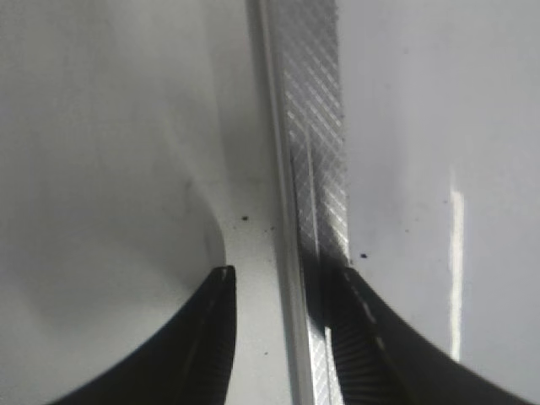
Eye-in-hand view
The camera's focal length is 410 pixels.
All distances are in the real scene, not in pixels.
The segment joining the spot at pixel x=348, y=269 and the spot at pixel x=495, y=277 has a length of 5.9cm.
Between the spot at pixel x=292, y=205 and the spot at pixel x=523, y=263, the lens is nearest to the spot at pixel x=292, y=205.
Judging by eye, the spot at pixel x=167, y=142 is 10.7cm from the camera.
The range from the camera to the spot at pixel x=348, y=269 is 11.4cm.
